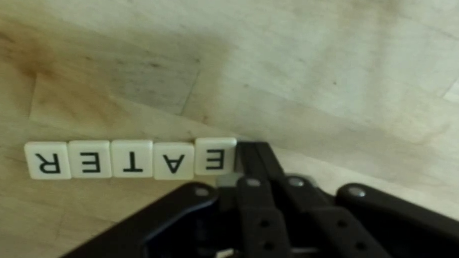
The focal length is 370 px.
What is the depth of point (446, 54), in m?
0.150
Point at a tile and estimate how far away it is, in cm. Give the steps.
Position in the image: (47, 154)
Edge pixels: (26, 160), (68, 160)
Apparent size = 68 - 26 = 42 px
Actual size: about 1.8 cm
Distance = focal length * actual size / apparent size = 370 * 1.8 / 42 = 15.9 cm
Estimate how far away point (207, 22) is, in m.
0.140
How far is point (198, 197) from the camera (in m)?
0.116
